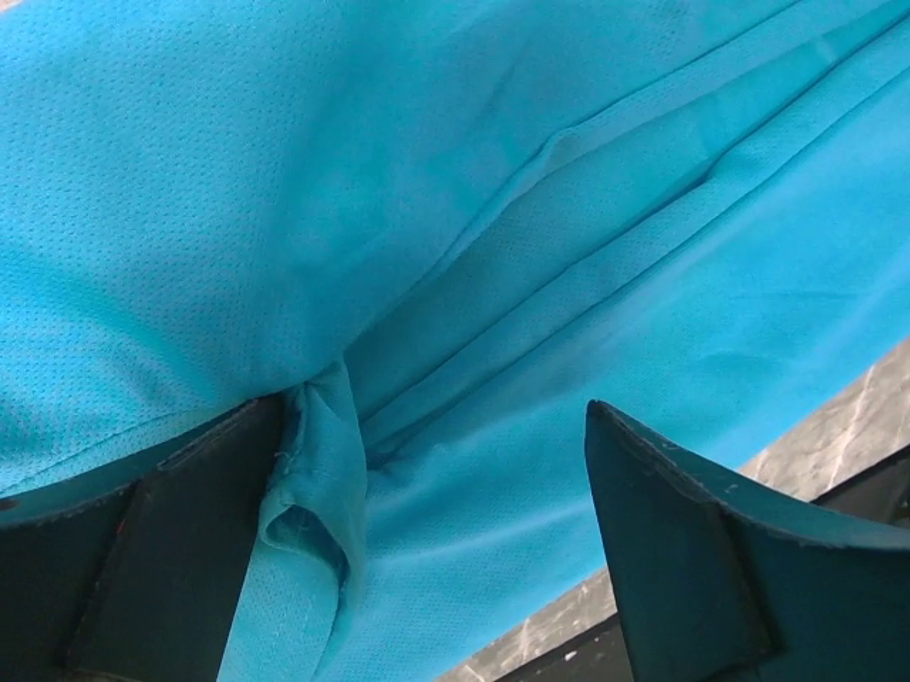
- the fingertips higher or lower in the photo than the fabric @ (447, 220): Lower.
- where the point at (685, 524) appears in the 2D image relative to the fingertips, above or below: Below.
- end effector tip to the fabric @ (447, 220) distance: 5.0 centimeters.
